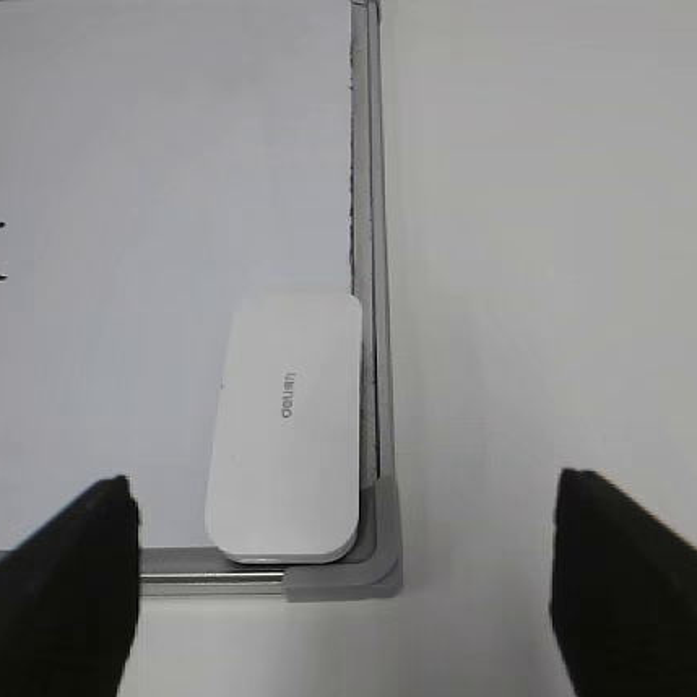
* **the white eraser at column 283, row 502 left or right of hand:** left
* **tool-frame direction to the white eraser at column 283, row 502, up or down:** down
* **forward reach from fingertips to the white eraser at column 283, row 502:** 7 inches
